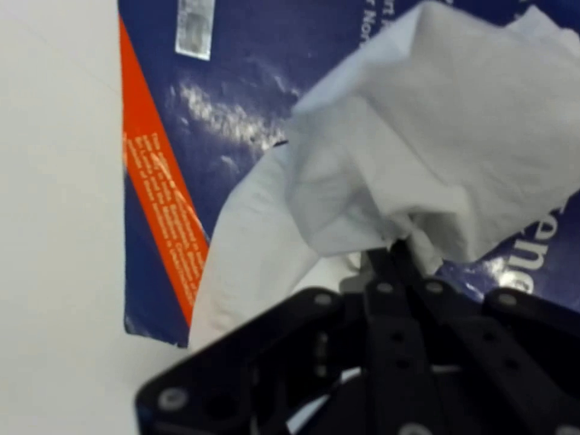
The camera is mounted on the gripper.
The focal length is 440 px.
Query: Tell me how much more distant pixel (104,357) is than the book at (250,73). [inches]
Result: 5.7in
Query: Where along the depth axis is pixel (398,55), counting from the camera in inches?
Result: 5.1in
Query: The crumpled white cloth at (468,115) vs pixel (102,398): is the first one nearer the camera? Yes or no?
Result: yes
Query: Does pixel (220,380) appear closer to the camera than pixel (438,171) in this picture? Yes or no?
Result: yes
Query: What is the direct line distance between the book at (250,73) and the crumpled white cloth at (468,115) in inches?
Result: 3.0in
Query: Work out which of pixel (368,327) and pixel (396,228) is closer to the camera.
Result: pixel (368,327)
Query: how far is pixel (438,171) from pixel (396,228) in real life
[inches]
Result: 0.9in
